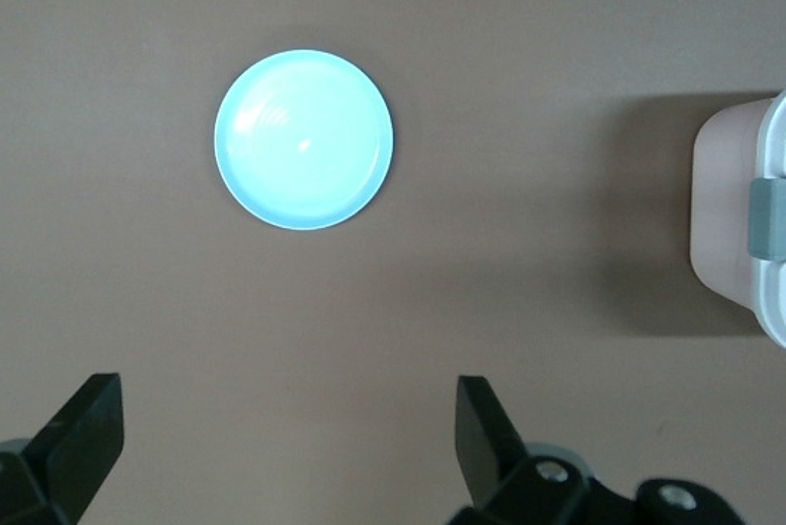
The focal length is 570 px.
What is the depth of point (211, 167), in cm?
61.1
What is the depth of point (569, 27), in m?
0.58
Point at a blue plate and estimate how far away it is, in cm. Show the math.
Position in the image: (306, 136)
Edge pixels: (303, 50), (303, 228)
Size in pixels = 228 - 50 = 178 px
Actual size ≈ 18.5 cm
Distance from the camera = focal length * actual size / size in pixels = 570 * 18.5 / 178 = 59.2 cm
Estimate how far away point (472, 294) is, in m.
0.61
